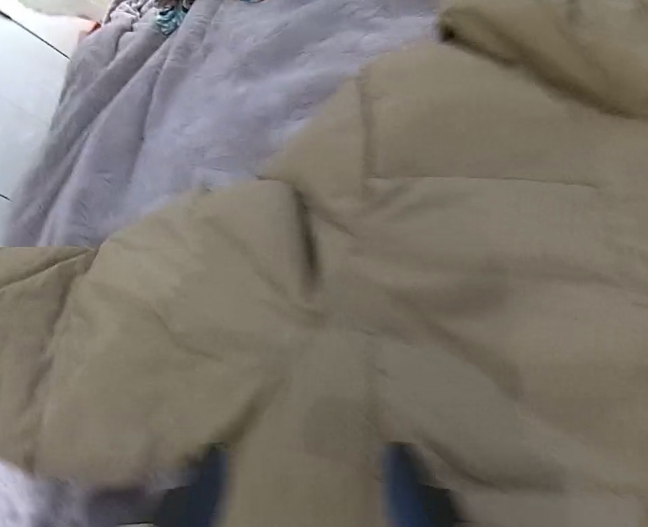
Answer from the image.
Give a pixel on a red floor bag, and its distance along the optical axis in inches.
This photo doesn't show any red floor bag.
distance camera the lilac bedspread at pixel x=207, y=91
Measured from the camera, the lilac bedspread at pixel x=207, y=91 is 16.8 inches away.
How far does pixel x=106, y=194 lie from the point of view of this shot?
From where the picture was taken, pixel x=106, y=194 is about 16.7 inches away.
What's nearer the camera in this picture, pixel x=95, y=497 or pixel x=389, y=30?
Measured from the camera, the closer of pixel x=95, y=497 and pixel x=389, y=30 is pixel x=95, y=497.
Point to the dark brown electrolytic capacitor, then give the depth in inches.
I don't see any dark brown electrolytic capacitor in this image.
